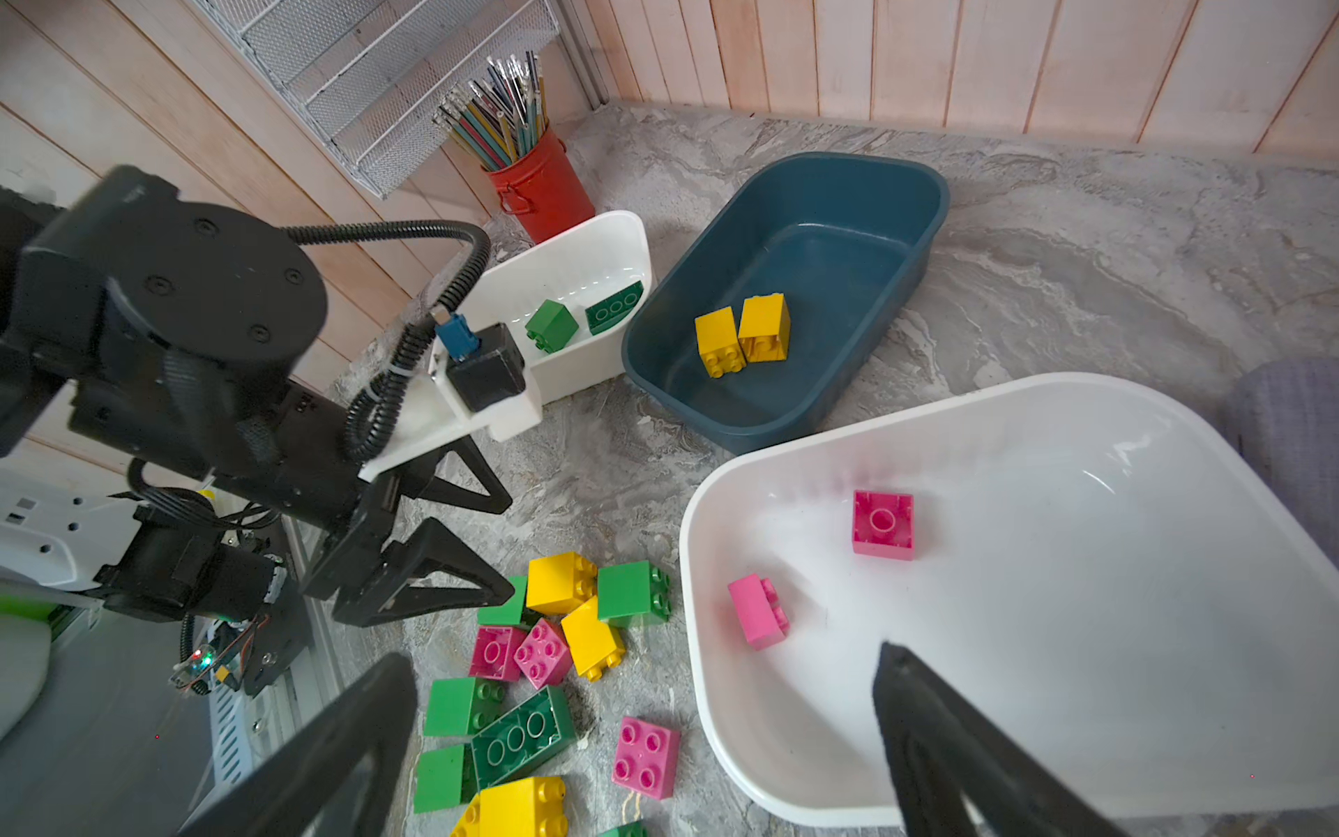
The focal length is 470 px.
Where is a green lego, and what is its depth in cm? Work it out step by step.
Position in the image: (527, 736)
Edge pixels: (476, 771), (568, 709)
Span in pixels = sqrt((568 - 476)**2 + (771 - 709)**2) = 111 px
Actual span ~ 7.0 cm
Distance = focal length * actual span / span in pixels = 470 * 7.0 / 111 = 29.6 cm
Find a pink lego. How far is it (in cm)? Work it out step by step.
Position in the image: (648, 745)
Edge pixels: (616, 752), (676, 765)
Span in pixels = sqrt((676 - 616)**2 + (765 - 752)**2) = 61 px
Actual span ~ 3.5 cm
Distance = focal length * actual span / span in pixels = 470 * 3.5 / 61 = 27.0 cm
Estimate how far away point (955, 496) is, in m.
0.284
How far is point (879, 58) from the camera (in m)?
0.469
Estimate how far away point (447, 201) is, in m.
0.757
